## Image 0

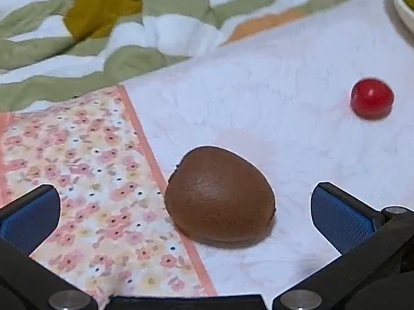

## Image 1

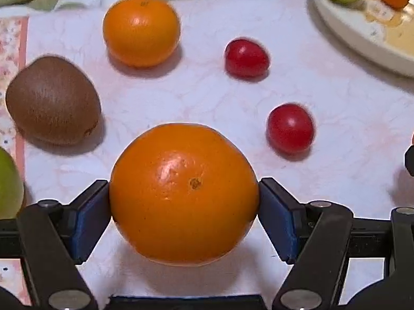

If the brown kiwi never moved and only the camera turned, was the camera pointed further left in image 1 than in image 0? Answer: no
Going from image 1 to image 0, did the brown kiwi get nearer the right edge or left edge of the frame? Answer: right edge
